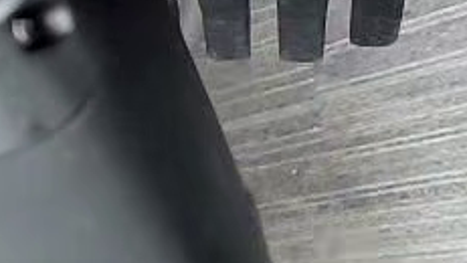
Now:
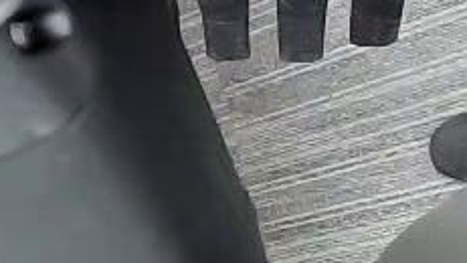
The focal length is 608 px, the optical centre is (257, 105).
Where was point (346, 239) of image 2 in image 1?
[430, 211]
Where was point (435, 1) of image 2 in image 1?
out of view
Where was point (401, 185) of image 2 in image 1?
out of view
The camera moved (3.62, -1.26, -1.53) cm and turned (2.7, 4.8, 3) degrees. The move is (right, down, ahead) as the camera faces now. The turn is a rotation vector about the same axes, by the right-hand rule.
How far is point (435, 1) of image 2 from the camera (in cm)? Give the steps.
Match in image 1: out of view, so can't triangulate
Depth ≈ 59.0 cm
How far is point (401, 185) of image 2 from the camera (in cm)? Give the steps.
Match in image 1: out of view, so can't triangulate
Depth ≈ 60.4 cm
